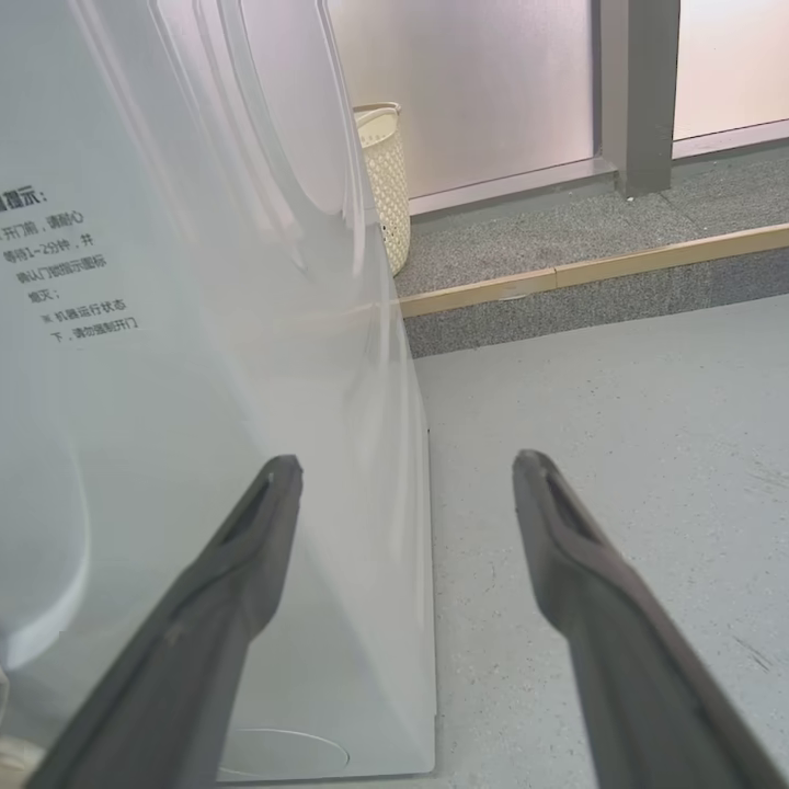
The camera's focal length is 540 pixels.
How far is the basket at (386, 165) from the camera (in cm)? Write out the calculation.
Physical span ~ 25.2 cm
Endpoints: (375, 104), (404, 263)
Span in the image = sqrt((404 - 375)**2 + (263 - 104)**2) = 162 px
Depth = focal length * physical span / span in the image = 540 * 25.2 / 162 = 84.0 cm
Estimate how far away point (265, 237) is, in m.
0.234
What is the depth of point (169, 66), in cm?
16.1
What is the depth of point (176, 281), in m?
0.164
